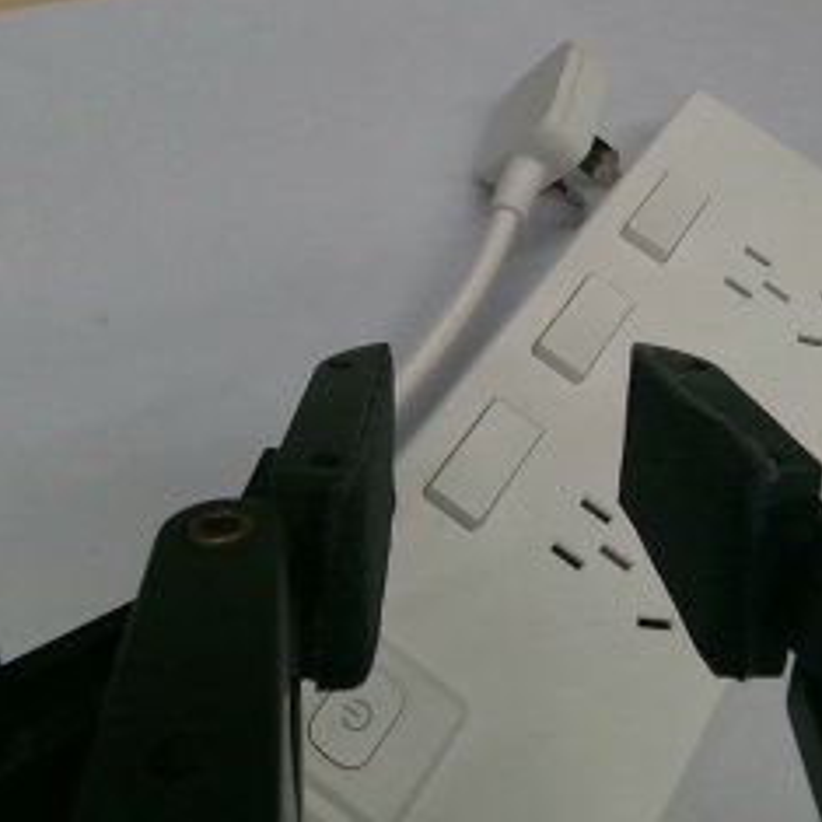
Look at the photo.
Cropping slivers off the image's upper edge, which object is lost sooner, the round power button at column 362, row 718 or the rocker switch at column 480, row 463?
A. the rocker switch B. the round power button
A. the rocker switch
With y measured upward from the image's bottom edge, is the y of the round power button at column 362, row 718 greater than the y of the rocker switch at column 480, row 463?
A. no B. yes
A. no
